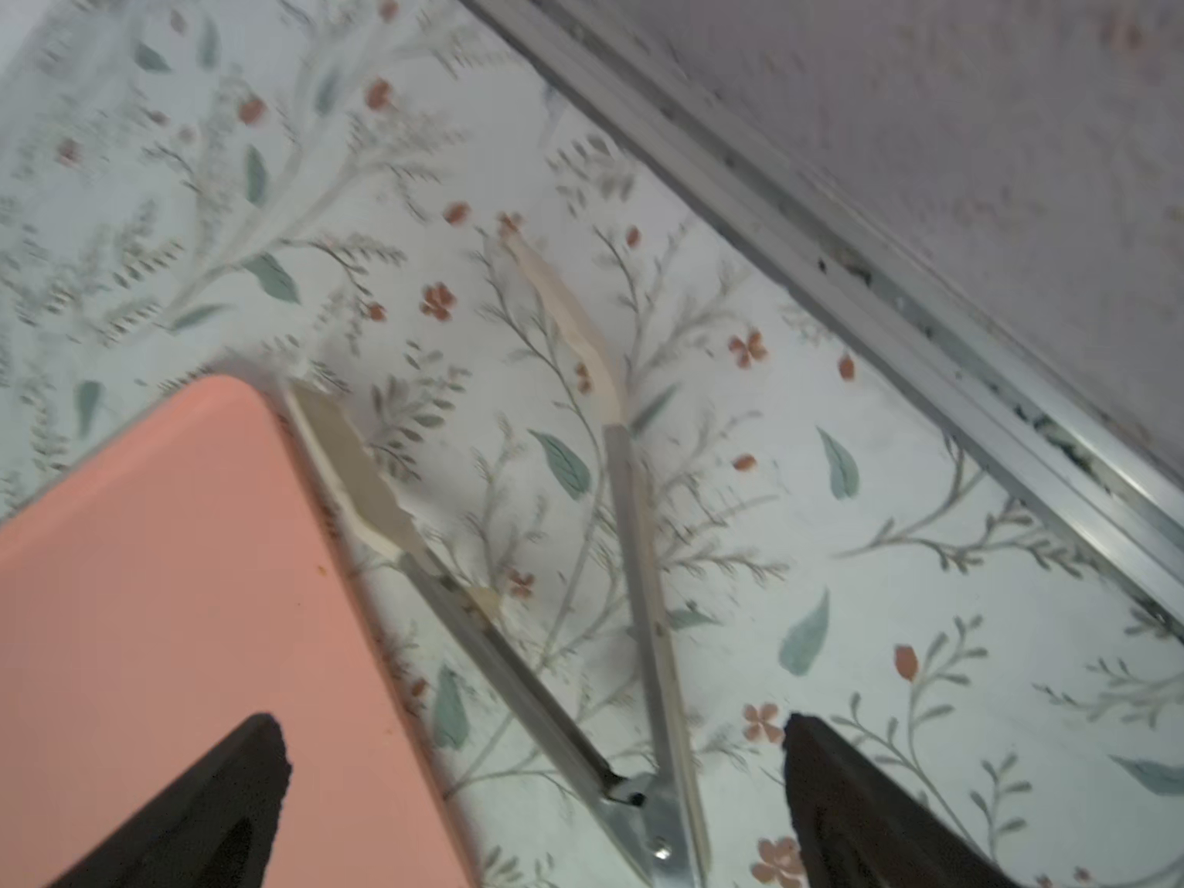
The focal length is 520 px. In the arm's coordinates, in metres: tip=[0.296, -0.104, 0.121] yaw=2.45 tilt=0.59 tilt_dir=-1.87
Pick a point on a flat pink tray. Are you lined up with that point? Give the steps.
Flat pink tray: at (121, 642)
Where the gripper would land: (604, 605)
Offset right in the image: about -0.242 m
Offset up in the image: about -0.028 m
Image right, in the arm's axes = (cos(yaw), sin(yaw)) = (cos(2.45), sin(2.45)) = (-0.770, 0.638)
Image up, in the arm's axes = (-sin(yaw), cos(yaw)) = (-0.638, -0.770)
Move = offset right * image right + offset up * image up = -0.242 * (-0.770, 0.638) + (-0.028) * (-0.638, -0.770) = (0.204, -0.133) m
New position = tip + move = (0.296, -0.104) + (0.204, -0.133) = (0.500, -0.237) m
Distance to move = sqrt(0.204^2 + (-0.133)^2) = 0.244 m
Lined up (within 0.02 m)? 0.244 >= 0.02, so no
